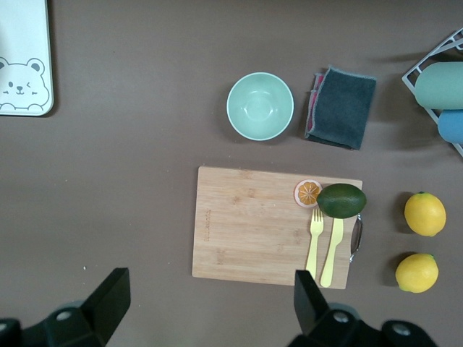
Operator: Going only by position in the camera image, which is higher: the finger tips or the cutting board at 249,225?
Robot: the cutting board at 249,225
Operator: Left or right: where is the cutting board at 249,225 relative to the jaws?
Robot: right
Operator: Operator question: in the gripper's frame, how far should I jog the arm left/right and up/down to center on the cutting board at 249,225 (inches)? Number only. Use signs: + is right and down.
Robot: [1.9, 3.6]
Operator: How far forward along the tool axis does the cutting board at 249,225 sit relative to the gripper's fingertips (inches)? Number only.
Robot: 15.9
